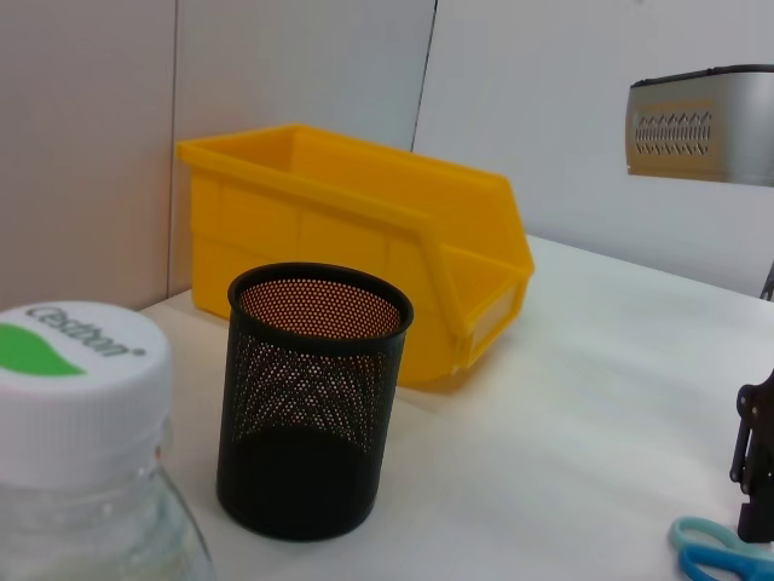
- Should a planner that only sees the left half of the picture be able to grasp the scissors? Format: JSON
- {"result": "no"}
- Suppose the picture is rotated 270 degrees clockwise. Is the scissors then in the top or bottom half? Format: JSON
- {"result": "top"}
